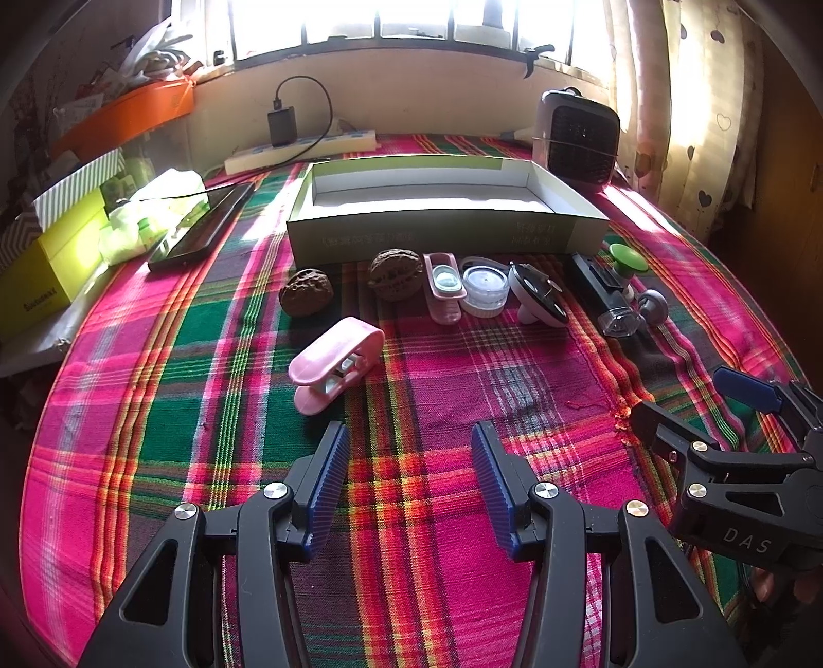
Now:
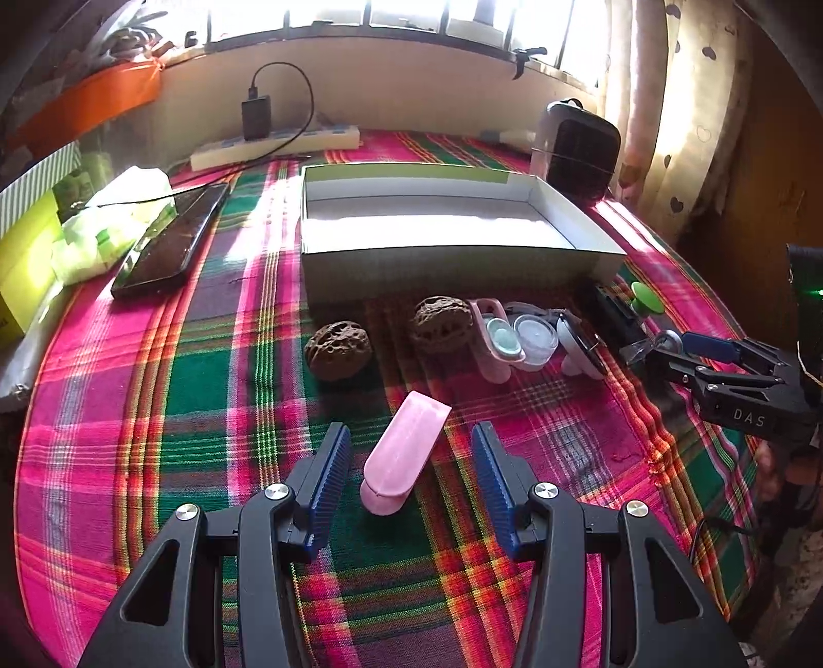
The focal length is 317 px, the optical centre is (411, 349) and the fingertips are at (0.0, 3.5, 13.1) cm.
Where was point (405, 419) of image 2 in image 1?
[334, 332]
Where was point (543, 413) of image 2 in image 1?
[489, 353]
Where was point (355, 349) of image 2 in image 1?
[313, 287]
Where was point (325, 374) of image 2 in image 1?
[292, 309]
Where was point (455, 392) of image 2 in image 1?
[401, 329]
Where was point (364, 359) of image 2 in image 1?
[323, 298]
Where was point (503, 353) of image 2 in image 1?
[442, 291]
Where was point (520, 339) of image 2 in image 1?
[465, 283]
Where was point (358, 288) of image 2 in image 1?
[333, 250]
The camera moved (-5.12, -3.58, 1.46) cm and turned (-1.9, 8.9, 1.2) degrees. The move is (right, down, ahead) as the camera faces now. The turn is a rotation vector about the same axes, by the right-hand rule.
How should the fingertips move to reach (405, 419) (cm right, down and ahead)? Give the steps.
Match in image 1: (334, 332)
Lens distortion: small
With the camera's turn undone = (334, 332) rotated by (1.9, -8.9, -1.2) degrees = (279, 322)
Shift in x = 279 − 405 = -126 px
Pixels from centre = 279 − 411 = -132 px
Depth = (focal length × move right − pixels from centre × move ahead) / shift = (317 × (-5.12) − (-132) × 1.46) / (-126) = (-1623.04 − (-192.72)) / (-126) = -1430.32 / (-126) = 11.4 cm
Right of the camera = (x − centre x) × depth / focal length = (405 − 411) × 11.4 / 317 = -0.2 cm
Down from the camera = (y − centre y) × depth / focal length = (419 − 349) × 11.4 / 317 = 2.5 cm
Offset = (right, down, depth) − fingertips = (-0.2, 2.5, 11.4) − (0.0, 3.5, 13.1) = (-0.2, -1.0, -1.7) cm
Is that point where the fingertips would close? maybe
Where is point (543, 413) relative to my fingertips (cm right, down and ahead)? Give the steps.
Match in image 1: (489, 353)
Lens distortion: too large to triangulate
Estimated depth ≈ 14.6 cm
Right of the camera ≈ 6.6 cm
Down from the camera ≈ 3.2 cm
Offset = (right, down, depth) − fingertips = (6.6, 3.2, 14.6) − (0.0, 3.5, 13.1) = (6.6, -0.3, 1.5) cm
Is that point where the fingertips would close? no
